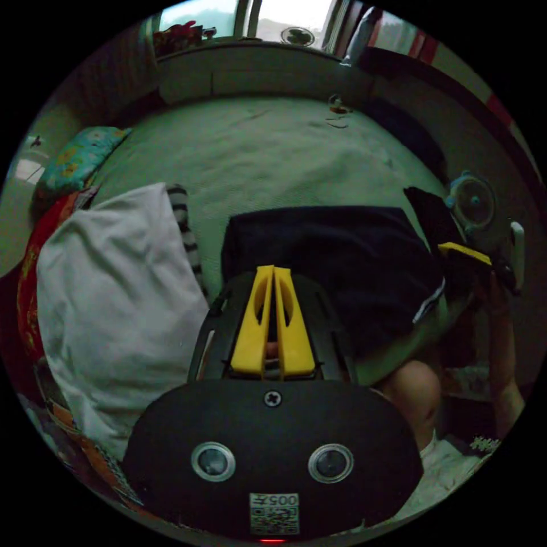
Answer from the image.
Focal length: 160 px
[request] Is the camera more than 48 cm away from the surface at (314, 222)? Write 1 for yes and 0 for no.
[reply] 0
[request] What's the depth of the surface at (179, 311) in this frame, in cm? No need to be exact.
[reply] 18
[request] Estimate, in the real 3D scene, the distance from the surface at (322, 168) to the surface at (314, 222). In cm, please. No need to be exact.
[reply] 23
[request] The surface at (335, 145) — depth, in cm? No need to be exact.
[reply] 48
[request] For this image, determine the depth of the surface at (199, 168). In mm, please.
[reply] 355
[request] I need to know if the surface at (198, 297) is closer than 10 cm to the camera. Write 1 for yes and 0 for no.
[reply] 0
